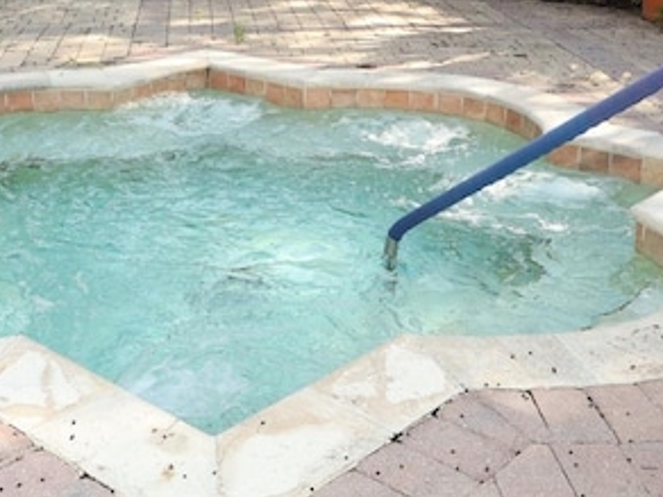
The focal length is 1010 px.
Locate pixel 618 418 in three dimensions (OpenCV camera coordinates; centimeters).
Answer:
(65, 38, 241)

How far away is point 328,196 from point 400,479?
2.44 metres

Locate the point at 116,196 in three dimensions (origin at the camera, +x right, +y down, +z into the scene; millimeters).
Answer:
(-945, -229, 4396)

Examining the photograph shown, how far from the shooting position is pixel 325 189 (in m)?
4.54

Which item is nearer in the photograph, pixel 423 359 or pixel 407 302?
pixel 423 359

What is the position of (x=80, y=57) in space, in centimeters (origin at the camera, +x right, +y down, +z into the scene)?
(-145, -111, 573)

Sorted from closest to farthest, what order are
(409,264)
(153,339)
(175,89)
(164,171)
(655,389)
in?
(655,389) < (153,339) < (409,264) < (164,171) < (175,89)

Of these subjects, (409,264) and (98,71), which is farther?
(98,71)

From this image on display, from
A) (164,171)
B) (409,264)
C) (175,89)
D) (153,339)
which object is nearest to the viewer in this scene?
(153,339)

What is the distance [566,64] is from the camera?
5.92 meters

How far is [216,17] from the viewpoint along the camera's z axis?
7.02m

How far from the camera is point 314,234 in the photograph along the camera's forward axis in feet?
13.6

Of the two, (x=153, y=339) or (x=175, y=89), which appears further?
(x=175, y=89)

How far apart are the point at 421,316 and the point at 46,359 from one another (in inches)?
55.1

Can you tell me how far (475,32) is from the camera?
6.76 m

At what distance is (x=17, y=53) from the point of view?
19.0ft

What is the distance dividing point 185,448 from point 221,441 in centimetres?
8

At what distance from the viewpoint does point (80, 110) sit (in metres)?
5.10

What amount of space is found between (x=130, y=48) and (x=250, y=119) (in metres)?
1.24

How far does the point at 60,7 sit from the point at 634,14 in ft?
13.6

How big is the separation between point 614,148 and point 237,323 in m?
1.93

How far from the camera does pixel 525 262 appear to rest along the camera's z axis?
12.6 ft

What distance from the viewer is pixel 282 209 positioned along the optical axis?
436 cm
